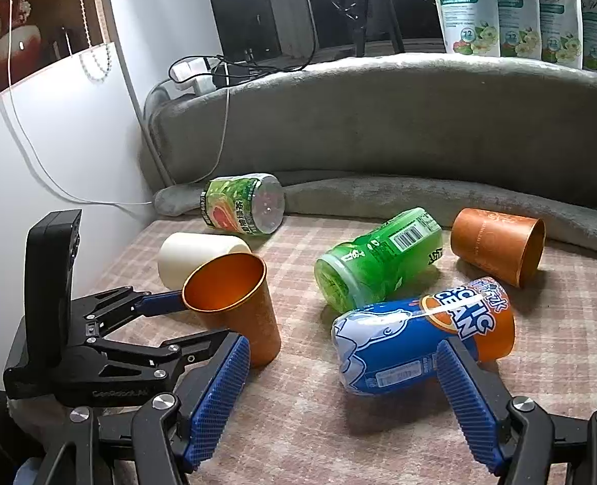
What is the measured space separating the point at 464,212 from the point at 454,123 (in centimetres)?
11.7

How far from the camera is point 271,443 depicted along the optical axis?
203 millimetres

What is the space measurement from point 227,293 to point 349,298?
0.112 metres

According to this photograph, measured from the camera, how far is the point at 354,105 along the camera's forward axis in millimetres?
369

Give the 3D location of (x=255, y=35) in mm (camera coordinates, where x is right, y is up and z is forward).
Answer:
(-181, 744, 948)

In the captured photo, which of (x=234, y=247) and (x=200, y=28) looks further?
(x=200, y=28)

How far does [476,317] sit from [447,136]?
24.2cm

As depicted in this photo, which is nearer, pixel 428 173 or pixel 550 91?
pixel 550 91

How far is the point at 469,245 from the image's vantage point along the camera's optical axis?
269 mm

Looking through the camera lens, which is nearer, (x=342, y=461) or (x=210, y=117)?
(x=342, y=461)

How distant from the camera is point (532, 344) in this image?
0.657 feet

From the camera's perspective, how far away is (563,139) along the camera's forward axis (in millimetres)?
249

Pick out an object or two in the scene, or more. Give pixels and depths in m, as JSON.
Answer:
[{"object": "blue bottle", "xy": [420, 339], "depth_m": 0.184}, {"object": "green bottle", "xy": [380, 263], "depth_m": 0.260}]

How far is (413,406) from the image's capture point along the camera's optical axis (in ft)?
0.648

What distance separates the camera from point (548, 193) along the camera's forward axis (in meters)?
0.294

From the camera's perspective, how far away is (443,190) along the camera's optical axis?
0.340 meters

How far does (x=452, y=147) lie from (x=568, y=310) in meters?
0.231

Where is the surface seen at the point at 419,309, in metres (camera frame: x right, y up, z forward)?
(0.081, -0.045, 0.197)
